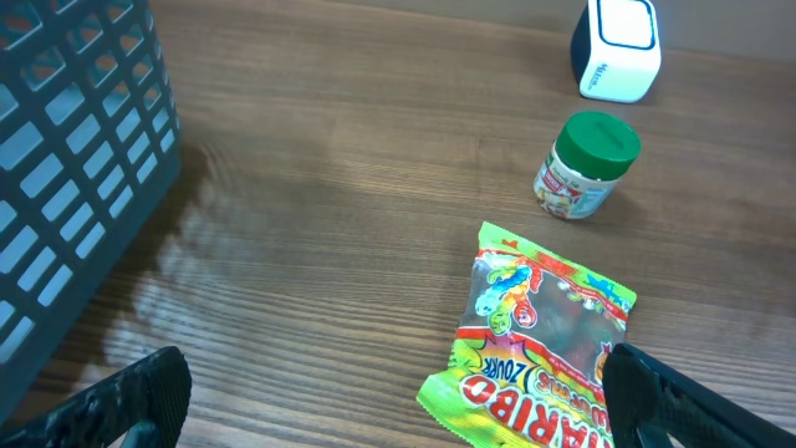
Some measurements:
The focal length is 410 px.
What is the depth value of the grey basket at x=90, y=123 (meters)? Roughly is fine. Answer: 0.25m
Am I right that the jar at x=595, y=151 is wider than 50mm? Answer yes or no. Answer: yes
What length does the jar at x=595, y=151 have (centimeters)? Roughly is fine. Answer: 10cm
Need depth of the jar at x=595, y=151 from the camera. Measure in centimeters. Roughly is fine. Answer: 34cm
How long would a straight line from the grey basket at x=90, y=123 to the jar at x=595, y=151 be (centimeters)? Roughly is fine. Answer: 37cm
